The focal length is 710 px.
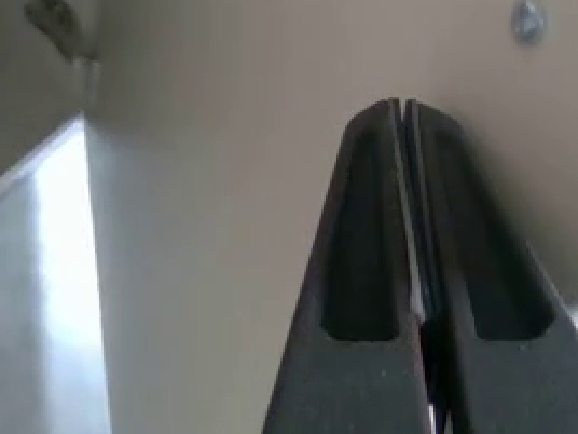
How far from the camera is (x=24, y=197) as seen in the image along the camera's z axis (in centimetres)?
74.5

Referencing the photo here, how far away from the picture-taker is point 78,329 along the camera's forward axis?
0.712 metres

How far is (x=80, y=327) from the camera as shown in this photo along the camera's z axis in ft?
2.340

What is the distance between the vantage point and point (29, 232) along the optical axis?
73.0 cm

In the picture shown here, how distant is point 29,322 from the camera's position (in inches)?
27.54

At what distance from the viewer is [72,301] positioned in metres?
0.720

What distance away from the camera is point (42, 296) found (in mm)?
712
